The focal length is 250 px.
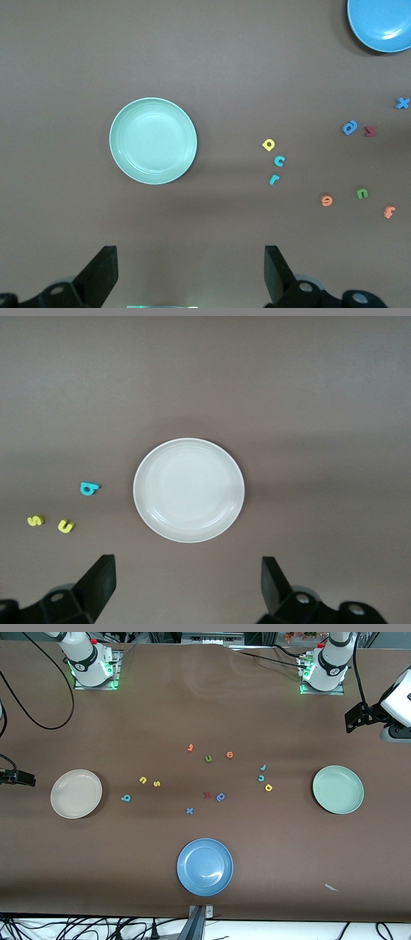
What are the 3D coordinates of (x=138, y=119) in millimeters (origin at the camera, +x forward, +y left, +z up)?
(570, 158, 87)

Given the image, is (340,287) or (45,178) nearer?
(45,178)

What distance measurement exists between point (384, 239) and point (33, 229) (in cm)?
90.3

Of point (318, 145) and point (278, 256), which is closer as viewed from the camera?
point (278, 256)

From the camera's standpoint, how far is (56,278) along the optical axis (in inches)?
25.88

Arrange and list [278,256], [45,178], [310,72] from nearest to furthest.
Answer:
[278,256] → [310,72] → [45,178]

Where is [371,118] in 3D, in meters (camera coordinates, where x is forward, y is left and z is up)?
(0.576, -0.381, 0.090)

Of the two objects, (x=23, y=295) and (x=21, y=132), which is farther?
(x=23, y=295)

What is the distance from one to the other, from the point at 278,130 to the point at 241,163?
0.115 meters

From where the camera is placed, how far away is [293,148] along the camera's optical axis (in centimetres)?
59.0

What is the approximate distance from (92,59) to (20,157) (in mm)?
296

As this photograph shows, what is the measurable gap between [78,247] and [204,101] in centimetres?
49.4

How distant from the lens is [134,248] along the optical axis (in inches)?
25.22

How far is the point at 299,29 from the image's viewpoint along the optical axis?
53.8 cm

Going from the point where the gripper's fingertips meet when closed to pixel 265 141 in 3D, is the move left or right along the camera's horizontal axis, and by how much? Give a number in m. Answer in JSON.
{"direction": "right", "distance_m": 0.146}

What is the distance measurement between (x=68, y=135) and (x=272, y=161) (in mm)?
484

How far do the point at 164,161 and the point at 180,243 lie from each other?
0.217 m

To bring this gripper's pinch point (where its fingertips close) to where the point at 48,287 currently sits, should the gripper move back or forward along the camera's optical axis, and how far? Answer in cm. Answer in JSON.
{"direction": "back", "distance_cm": 6.0}

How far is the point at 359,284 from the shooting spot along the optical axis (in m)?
0.664

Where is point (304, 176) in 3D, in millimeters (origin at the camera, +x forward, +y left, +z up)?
(603, -236, -47)

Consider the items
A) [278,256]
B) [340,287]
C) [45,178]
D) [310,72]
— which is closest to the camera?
[278,256]

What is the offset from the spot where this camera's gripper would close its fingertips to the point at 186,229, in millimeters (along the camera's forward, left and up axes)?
(466, 43, -122)

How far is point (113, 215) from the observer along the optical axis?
0.622m

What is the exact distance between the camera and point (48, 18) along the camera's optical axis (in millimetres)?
532

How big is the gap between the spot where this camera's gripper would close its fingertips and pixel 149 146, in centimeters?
44.5

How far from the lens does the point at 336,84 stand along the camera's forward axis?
56.1 centimetres

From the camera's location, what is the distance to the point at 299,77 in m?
0.557
